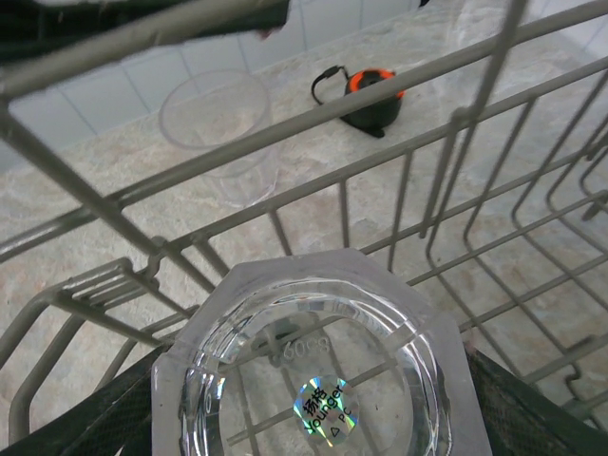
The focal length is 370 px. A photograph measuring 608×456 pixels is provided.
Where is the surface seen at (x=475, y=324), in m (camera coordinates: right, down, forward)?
(0.119, 0.068, 0.262)

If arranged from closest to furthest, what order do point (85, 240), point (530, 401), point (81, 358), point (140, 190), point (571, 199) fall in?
point (530, 401), point (140, 190), point (81, 358), point (571, 199), point (85, 240)

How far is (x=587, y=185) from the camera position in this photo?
0.309 meters

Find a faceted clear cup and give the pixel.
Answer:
[313, 380]

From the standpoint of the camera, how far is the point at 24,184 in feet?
1.241

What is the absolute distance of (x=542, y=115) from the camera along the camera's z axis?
35.1 centimetres

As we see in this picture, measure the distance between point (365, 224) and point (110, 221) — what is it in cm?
23.9

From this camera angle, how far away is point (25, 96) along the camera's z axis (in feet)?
0.212

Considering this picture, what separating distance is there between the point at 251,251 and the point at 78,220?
8.62 inches

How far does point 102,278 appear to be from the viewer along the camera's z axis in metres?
0.135

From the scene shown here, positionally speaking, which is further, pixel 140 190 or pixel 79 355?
pixel 79 355

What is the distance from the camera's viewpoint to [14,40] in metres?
0.063

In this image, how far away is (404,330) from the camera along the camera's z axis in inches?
3.37

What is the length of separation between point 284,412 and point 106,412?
195mm

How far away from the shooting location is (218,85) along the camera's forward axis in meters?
0.301

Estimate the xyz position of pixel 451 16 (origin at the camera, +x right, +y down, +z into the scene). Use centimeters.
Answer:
(17.3, -25.4, 44.1)

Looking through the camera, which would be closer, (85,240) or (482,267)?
(482,267)

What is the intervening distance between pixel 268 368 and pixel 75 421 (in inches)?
7.57
